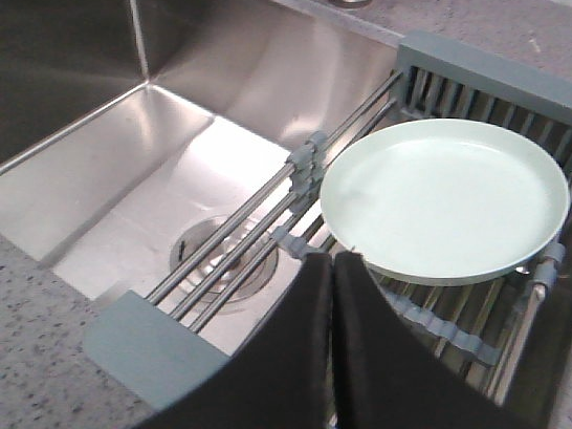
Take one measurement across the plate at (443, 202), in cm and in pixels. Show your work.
Physical size ≈ 18.1 cm
Edges: (321, 202), (569, 202)
Size in the image = 569 - 321 = 248 px
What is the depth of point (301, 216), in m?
0.417
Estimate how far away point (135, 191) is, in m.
0.612
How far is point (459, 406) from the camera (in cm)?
6.2
